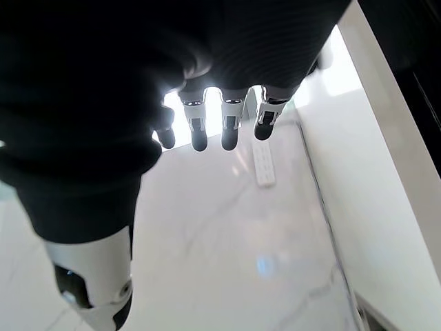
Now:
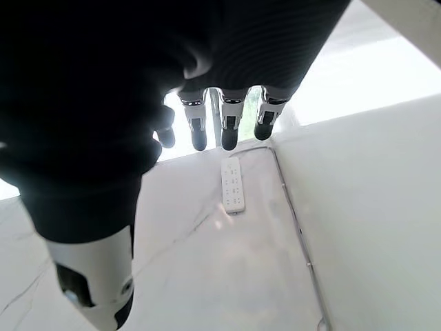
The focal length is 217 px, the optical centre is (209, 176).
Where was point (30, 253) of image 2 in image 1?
hidden
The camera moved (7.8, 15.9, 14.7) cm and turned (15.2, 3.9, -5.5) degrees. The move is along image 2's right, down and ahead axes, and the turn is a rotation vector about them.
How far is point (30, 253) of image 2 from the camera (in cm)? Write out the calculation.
Same point in image 1: hidden, so can't triangulate
Depth ≈ 69.4 cm
